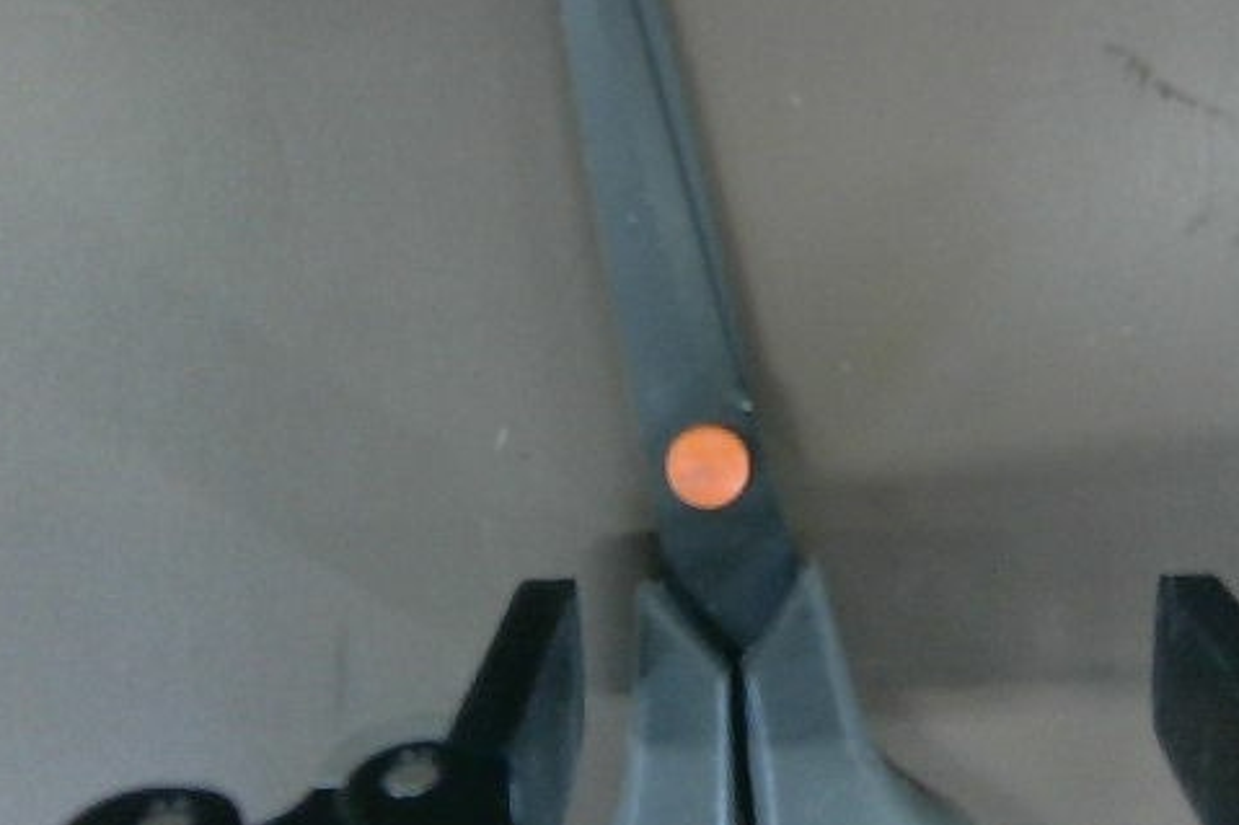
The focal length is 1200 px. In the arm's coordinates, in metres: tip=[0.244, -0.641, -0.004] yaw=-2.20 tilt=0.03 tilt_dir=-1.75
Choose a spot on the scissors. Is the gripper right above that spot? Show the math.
Scissors: pixel (766, 795)
Spot straight below the gripper: (862, 717)
Offset right in the picture ≈ -0.013 m
Offset up in the picture ≈ -0.001 m
Picture right, in the arm's axes = (cos(yaw), sin(yaw)) = (cos(-2.20), sin(-2.20)) = (-0.589, -0.808)
Picture up, in the arm's axes = (-sin(yaw), cos(yaw)) = (0.808, -0.589)
Move = offset right * picture right + offset up * picture up = -0.013 * (-0.589, -0.808) + (-0.001) * (0.808, -0.589) = (0.007, 0.011) m
Goal = tip + move = (0.244, -0.641) + (0.007, 0.011) = (0.251, -0.630) m
Length of the move = sqrt(0.007^2 + 0.011^2) = 0.013 m
Lined up (within 0.02 m)? 0.013 < 0.02, so yes
